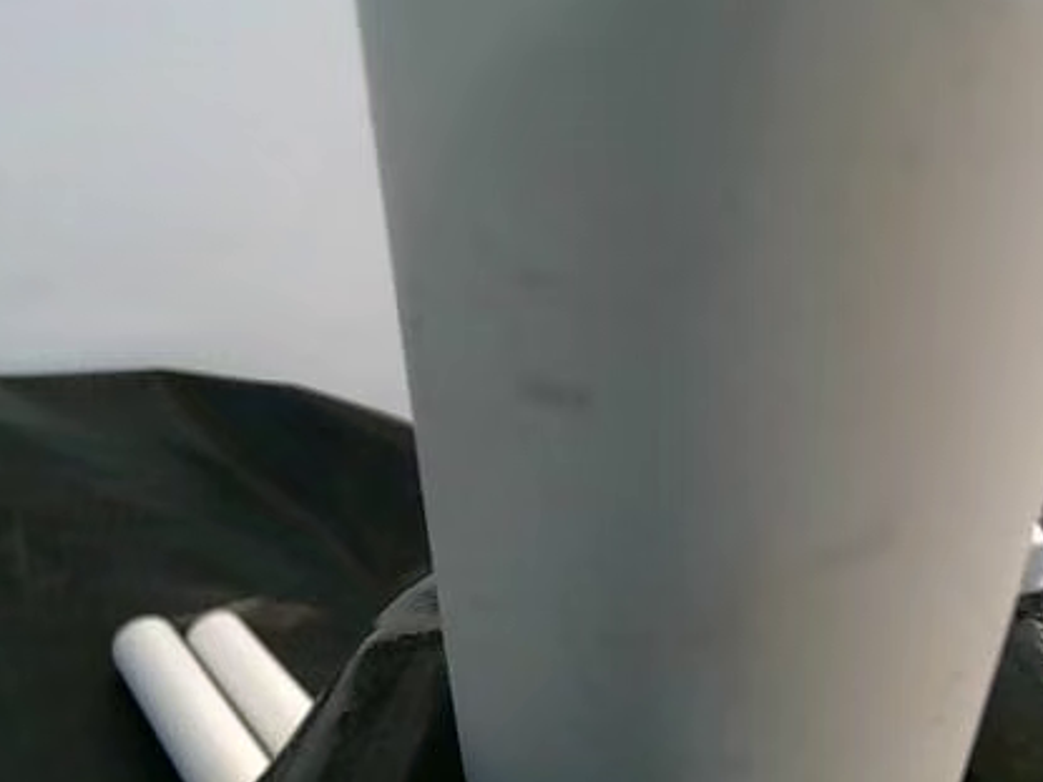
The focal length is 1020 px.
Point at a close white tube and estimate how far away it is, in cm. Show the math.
Location: (209, 745)
Edges: (159, 736), (223, 696)
Size in the image = √((223 - 159)² + (736 - 696)²) = 75 px
True size ≈ 2.7 cm
Depth = focal length · true size / size in the image = 1020 · 2.7 / 75 = 36.7 cm
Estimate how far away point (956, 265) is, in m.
0.051
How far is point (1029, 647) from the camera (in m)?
0.069
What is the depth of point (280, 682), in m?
0.412
